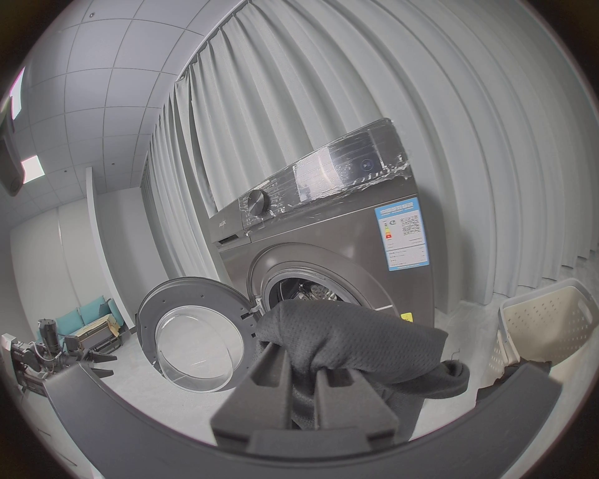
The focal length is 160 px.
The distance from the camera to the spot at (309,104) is 0.708 meters.
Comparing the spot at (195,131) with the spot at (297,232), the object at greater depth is the spot at (195,131).
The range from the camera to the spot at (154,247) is 2.942 meters.
